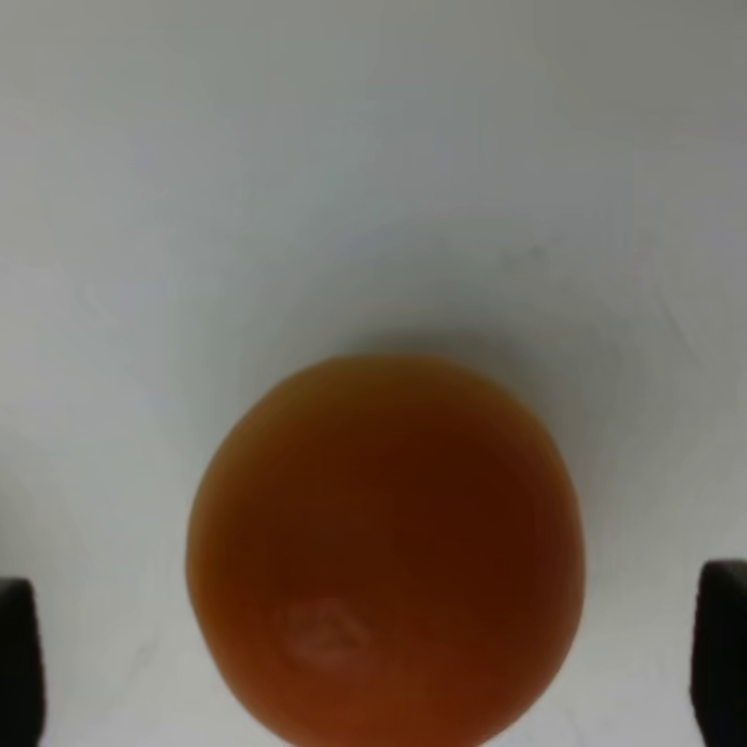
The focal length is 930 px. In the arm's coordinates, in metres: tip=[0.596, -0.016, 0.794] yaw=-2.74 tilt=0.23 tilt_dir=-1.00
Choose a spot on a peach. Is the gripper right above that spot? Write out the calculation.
Peach: pixel (385, 545)
Going straight down, the gripper lands at: (370, 562)
Gap right in the image ≈ 0.002 m
Gap up in the image ≈ 0.002 m
Image right, in the arm's axes = (cos(yaw), sin(yaw)) = (cos(-2.74), sin(-2.74)) = (-0.920, -0.391)
Image up, in the arm's axes = (-sin(yaw), cos(yaw)) = (0.391, -0.920)
Move = gap right × image right + gap up × image up = 0.002 × (-0.920, -0.391) + 0.002 × (0.391, -0.920) = (-0.001, -0.003) m
Target = tip + move = (0.596, -0.016) + (-0.001, -0.003) = (0.595, -0.019) m
Distance to move = √((-0.001)² + (-0.003)²) = 0.003 m
Lined up (within 0.02 m)? 0.003 < 0.02, so yes
